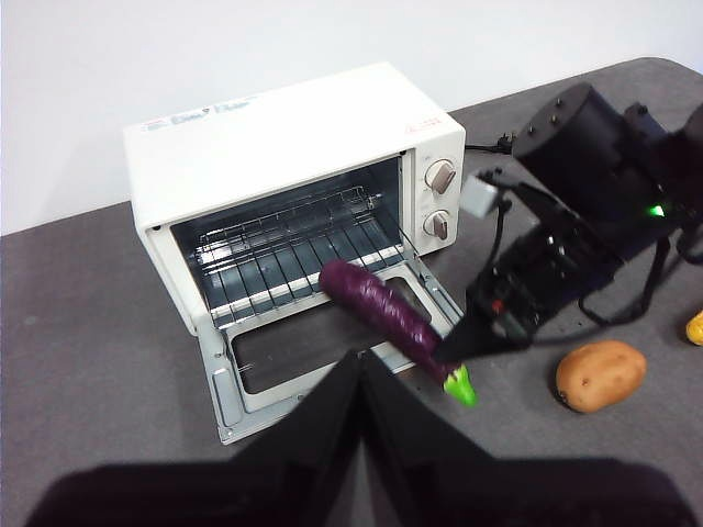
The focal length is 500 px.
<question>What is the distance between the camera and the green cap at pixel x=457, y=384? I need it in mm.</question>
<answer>473 mm</answer>
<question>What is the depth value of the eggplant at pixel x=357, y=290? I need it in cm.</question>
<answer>51.1 cm</answer>
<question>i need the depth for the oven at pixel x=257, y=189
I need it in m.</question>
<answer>0.498 m</answer>
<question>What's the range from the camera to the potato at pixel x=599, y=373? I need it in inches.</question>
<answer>19.5 in</answer>
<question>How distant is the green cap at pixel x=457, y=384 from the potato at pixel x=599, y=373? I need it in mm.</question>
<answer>145 mm</answer>
